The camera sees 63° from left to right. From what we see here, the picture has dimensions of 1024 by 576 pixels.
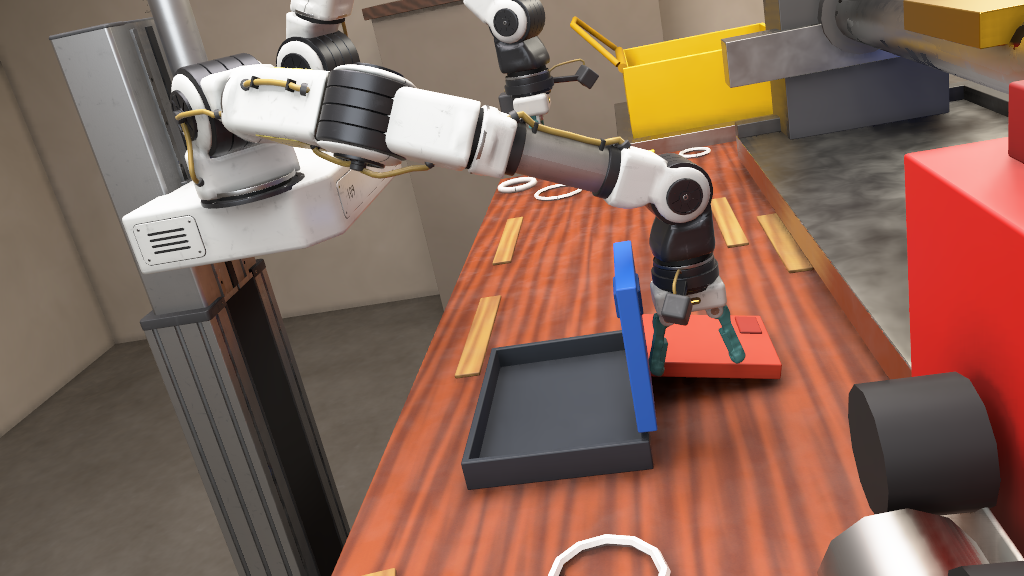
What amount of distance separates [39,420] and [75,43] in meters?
2.712

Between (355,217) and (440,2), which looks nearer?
(355,217)

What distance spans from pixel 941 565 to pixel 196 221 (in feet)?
2.973

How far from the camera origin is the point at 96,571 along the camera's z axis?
7.385ft

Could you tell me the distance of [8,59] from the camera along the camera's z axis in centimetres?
351.8

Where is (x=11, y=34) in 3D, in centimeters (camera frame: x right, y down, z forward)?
(-207.9, -105.3, 347.6)

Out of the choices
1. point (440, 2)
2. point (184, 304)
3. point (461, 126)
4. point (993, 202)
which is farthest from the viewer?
point (440, 2)

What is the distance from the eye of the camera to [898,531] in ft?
1.242

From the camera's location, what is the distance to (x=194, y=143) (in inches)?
38.75

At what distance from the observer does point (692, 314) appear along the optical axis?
3.934 feet

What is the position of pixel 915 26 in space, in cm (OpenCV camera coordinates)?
(53.6, -34.8, 111.2)

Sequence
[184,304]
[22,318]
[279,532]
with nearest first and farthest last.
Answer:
[184,304]
[279,532]
[22,318]

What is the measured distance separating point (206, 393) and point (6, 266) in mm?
2679

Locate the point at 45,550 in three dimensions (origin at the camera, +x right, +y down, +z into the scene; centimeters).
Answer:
(-133.8, 75.3, 240.0)

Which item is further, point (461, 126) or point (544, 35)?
point (544, 35)

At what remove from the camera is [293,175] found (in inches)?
40.54

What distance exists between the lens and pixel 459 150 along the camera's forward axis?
779 millimetres

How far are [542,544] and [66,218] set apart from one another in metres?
3.647

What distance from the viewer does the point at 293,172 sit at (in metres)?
1.032

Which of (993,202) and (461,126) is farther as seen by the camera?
(461,126)

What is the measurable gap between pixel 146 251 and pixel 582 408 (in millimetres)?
577

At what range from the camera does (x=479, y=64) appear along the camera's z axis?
2997 mm

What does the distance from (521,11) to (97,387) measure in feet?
10.070
